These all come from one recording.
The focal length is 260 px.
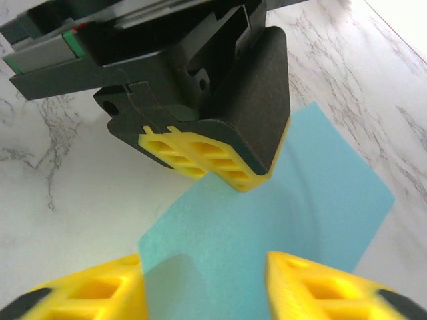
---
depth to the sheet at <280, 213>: 0.154 metres
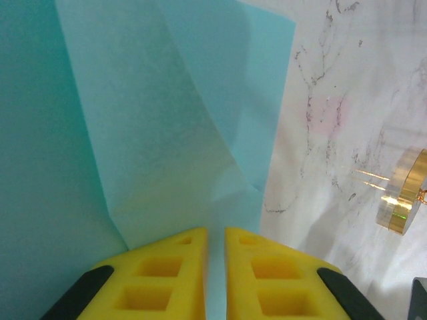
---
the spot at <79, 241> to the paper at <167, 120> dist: 0.036 metres
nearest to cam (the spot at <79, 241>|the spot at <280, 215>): the spot at <79, 241>
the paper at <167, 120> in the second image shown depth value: 0.069 metres
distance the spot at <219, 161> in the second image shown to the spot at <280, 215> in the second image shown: 0.061 metres
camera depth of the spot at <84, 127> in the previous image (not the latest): 0.135 metres
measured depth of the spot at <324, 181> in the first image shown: 0.181 metres
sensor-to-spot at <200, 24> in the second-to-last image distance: 0.063 metres
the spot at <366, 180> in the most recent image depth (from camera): 0.229 metres
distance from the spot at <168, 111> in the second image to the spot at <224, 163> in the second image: 0.029 metres
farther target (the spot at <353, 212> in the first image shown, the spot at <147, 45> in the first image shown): the spot at <353, 212> in the first image shown
